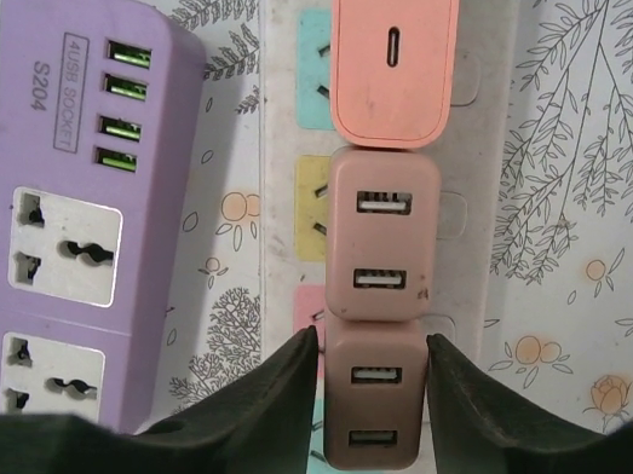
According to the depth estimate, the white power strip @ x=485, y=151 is 15 cm from the camera.
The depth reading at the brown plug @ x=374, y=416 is 12 cm.
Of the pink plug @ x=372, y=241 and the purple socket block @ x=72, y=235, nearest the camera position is the pink plug.
